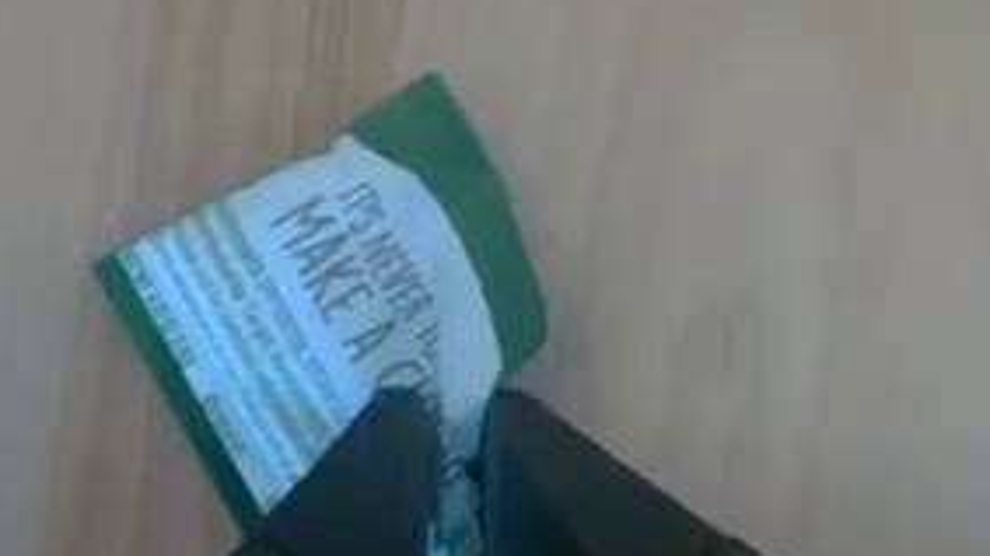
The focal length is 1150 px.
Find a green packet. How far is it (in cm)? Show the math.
Position in the image: (341, 284)
Opposite edges: (207, 465), (532, 280)
Span in the image = sqrt((532 - 207)^2 + (465 - 280)^2) = 374 px
True span: about 3.2 cm
Distance from the camera = focal length * true span / span in the image = 1150 * 3.2 / 374 = 9.8 cm
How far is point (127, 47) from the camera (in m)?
0.10
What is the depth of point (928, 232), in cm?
10.2
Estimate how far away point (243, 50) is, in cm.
10.4
